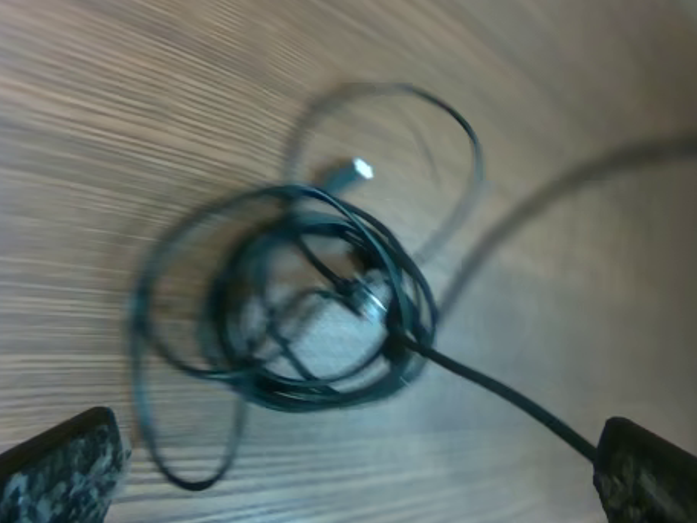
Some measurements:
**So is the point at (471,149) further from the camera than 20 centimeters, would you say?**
Yes

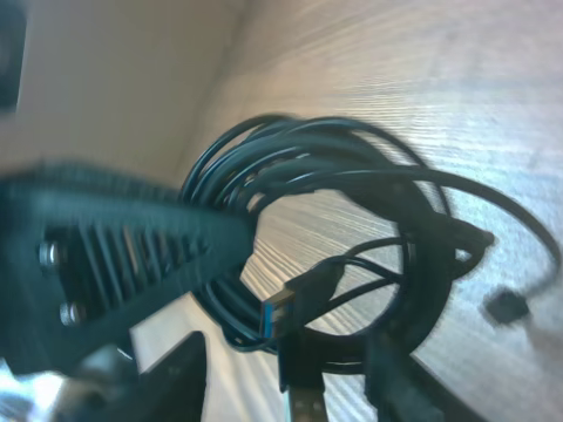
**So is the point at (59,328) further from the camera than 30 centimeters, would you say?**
No

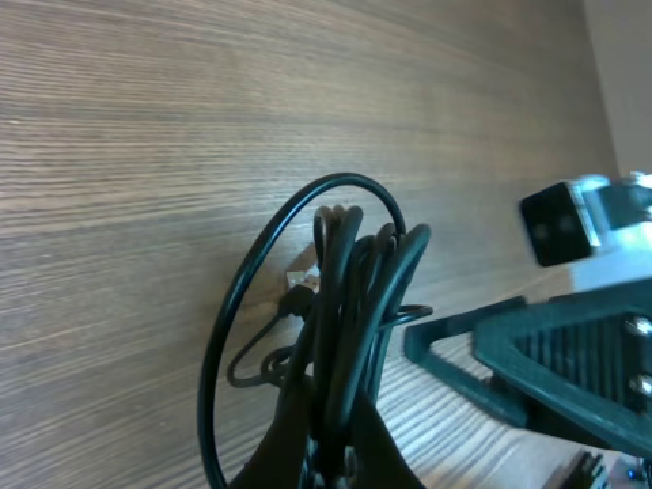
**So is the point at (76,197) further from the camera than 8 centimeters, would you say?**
Yes

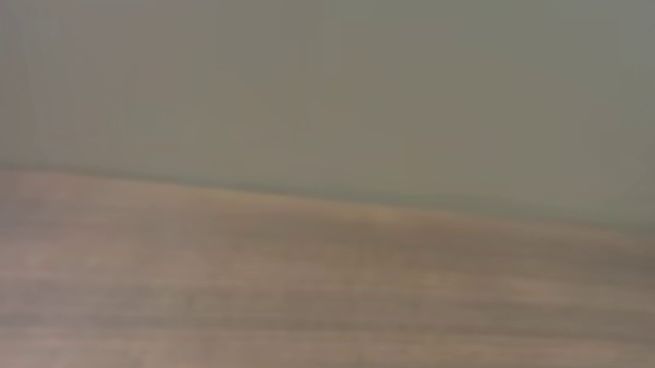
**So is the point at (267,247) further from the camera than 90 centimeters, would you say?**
No

